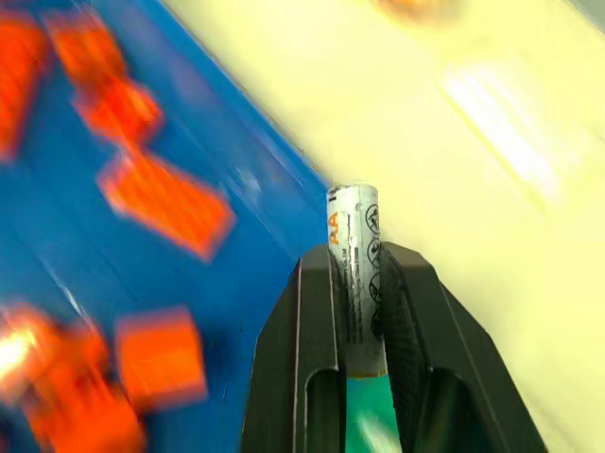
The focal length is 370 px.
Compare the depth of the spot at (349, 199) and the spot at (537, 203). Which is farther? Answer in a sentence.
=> Given the spot at (349, 199) and the spot at (537, 203), the farther one from the lens is the spot at (537, 203).
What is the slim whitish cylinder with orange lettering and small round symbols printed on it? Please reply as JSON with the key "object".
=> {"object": "AA battery"}
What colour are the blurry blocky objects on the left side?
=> Bright orange-red
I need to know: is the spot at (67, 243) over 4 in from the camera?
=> yes
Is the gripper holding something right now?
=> Yes, it is.
